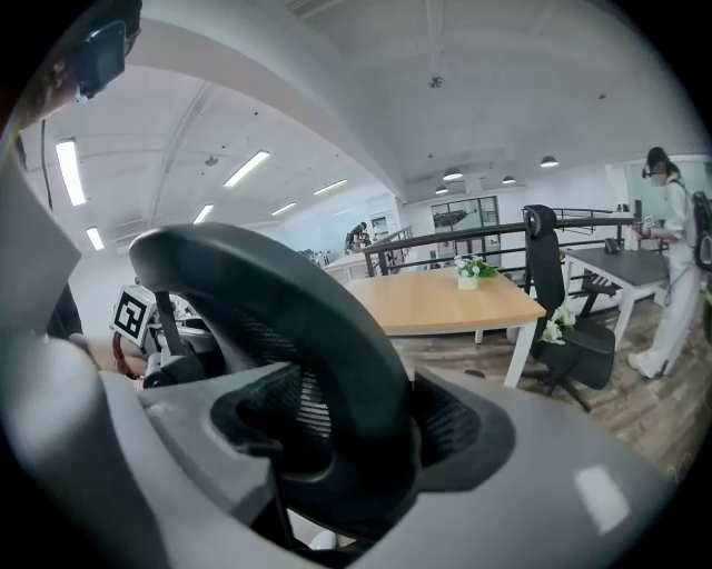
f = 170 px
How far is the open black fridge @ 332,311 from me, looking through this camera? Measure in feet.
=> Not in view.
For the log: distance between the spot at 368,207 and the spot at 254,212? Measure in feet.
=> 13.8 feet.
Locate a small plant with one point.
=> 473,270
